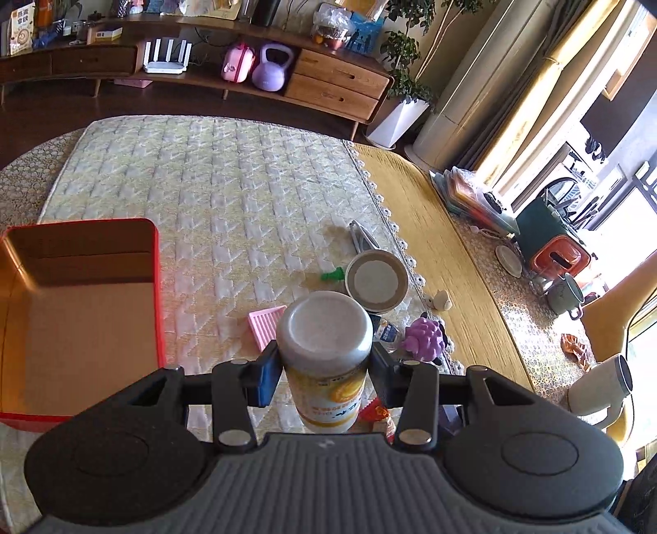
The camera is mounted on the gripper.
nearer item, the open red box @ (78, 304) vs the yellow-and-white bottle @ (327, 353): yellow-and-white bottle
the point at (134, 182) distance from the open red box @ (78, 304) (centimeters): 20
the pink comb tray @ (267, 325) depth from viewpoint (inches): 12
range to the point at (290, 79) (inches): 53
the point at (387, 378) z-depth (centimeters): 10
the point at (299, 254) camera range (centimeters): 39
